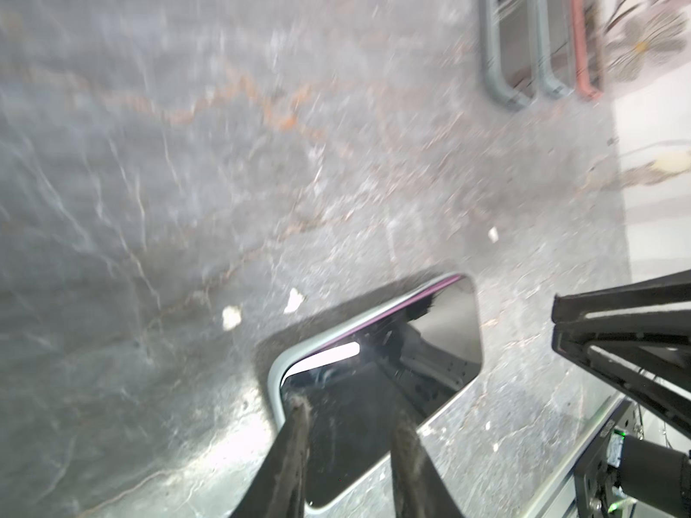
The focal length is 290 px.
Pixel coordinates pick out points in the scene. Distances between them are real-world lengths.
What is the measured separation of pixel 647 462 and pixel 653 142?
0.506 meters

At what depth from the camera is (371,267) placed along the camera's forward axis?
0.173 metres

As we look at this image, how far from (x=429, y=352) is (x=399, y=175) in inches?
4.23

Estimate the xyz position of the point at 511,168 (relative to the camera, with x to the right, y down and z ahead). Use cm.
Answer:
(15.8, -8.0, 27.3)

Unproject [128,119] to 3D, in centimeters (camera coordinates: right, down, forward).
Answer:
(-8.2, -4.9, 11.1)

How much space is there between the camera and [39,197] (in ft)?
0.316

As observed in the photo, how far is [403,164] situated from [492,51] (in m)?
0.158

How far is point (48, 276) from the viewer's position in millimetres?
97

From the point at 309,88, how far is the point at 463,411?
22.6 cm

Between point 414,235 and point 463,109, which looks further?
point 463,109

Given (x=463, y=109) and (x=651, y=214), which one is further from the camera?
(x=651, y=214)

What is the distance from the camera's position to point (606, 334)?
0.138 meters

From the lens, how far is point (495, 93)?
263 millimetres

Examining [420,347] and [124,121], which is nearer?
[124,121]

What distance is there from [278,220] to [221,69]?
6.7 cm

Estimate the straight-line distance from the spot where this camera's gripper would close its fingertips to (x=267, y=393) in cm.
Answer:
5.5

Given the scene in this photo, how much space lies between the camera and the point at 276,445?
7.5cm

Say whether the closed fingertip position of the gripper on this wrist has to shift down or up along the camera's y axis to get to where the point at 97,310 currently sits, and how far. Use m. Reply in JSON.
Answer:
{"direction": "up", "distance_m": 0.033}

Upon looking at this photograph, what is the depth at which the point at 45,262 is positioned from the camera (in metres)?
0.097

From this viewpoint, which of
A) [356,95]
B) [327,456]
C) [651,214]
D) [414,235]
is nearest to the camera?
[327,456]

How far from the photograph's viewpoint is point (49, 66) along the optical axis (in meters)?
0.099

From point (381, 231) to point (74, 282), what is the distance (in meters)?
0.141

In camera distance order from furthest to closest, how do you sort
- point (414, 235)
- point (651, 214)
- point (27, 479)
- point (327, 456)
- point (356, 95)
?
point (651, 214), point (414, 235), point (356, 95), point (327, 456), point (27, 479)

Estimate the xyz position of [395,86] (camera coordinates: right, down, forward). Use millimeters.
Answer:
(34, -107, 191)

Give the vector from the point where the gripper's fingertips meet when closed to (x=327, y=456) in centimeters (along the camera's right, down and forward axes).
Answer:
(-0.9, 3.8, 4.5)

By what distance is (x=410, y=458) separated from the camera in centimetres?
7.1

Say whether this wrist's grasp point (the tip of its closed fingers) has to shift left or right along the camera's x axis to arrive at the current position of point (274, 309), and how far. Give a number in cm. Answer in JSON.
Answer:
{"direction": "left", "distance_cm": 3.4}
